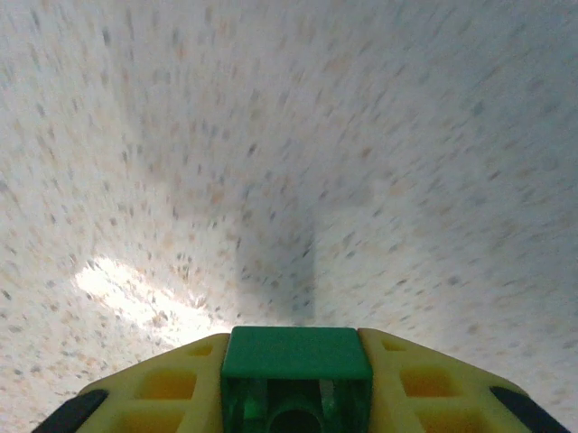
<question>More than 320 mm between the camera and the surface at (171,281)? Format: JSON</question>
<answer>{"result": false}</answer>
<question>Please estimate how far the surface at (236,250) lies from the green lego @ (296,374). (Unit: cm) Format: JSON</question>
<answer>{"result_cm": 8.3}</answer>
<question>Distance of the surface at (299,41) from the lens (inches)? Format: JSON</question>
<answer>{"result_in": 5.6}</answer>
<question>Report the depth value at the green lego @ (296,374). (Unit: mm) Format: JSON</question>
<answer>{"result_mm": 72}</answer>
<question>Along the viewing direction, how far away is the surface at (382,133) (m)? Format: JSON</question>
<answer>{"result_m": 0.148}</answer>
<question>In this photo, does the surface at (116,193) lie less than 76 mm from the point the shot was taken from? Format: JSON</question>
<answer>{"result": false}</answer>
